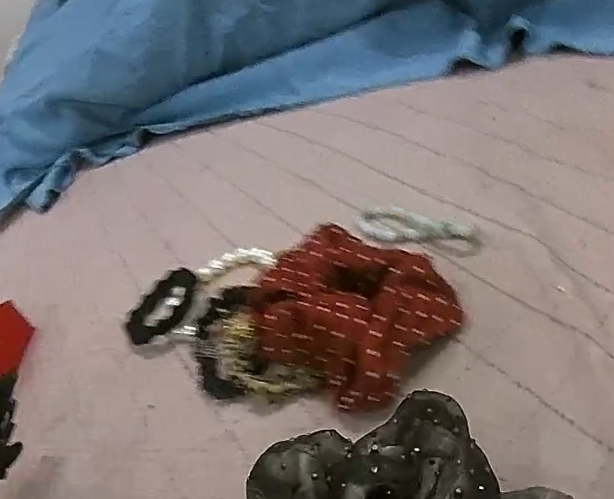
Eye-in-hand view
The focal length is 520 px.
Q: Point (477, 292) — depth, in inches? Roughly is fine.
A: I'd estimate 9 in.
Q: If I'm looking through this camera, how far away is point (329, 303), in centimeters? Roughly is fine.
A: It's roughly 21 cm from the lens.
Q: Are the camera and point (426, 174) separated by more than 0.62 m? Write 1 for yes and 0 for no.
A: 0
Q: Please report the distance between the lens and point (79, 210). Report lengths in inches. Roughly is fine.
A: That's 21 in.
